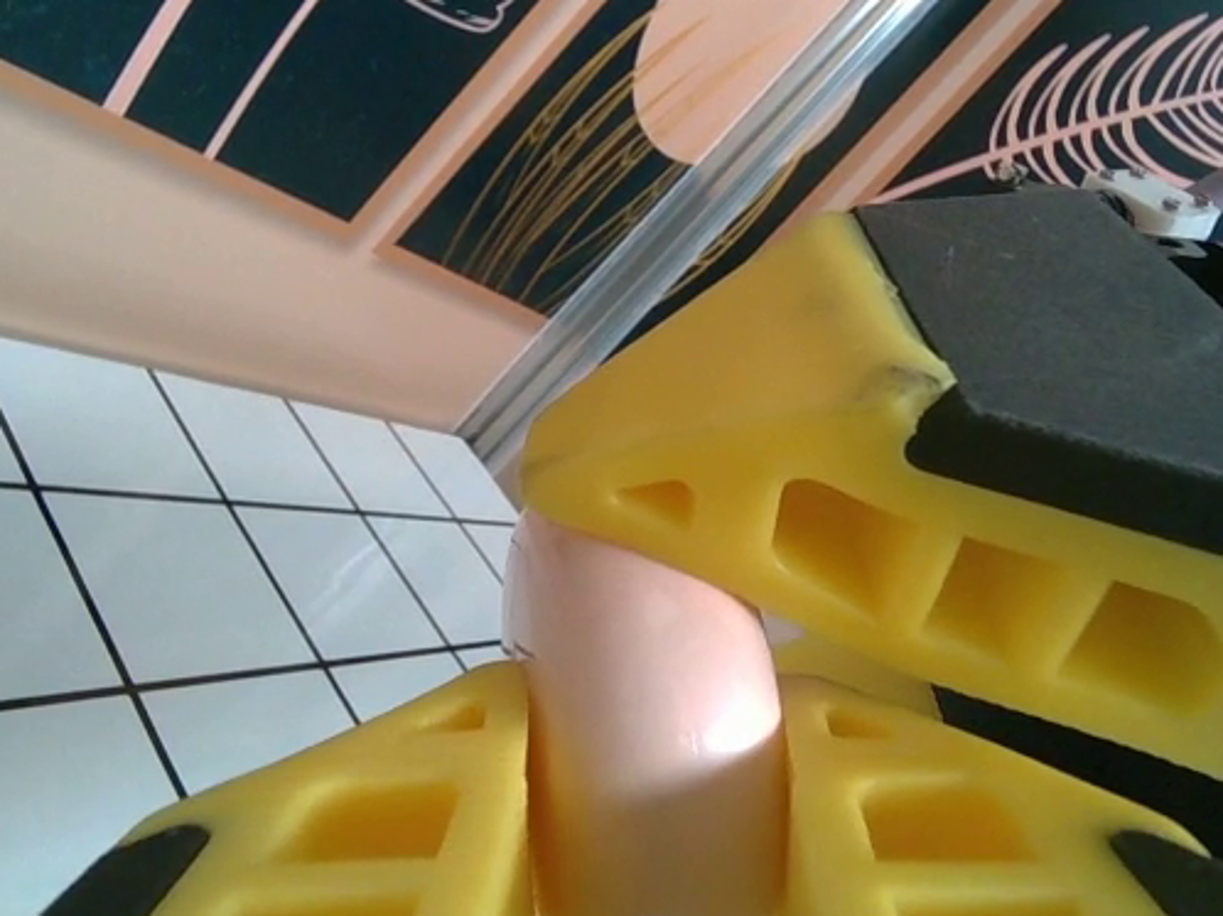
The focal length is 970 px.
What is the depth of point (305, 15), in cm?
47.3
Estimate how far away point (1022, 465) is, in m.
0.066
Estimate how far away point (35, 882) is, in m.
0.272
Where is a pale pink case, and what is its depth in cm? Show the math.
Pixel: (644, 733)
Opposite edges: (534, 743), (781, 714)
Size in the image = √((781 - 534)² + (743 - 714)²) = 249 px
Physical size ≈ 2.0 cm
Distance = focal length × physical size / size in the image = 970 × 2.0 / 249 = 7.8 cm
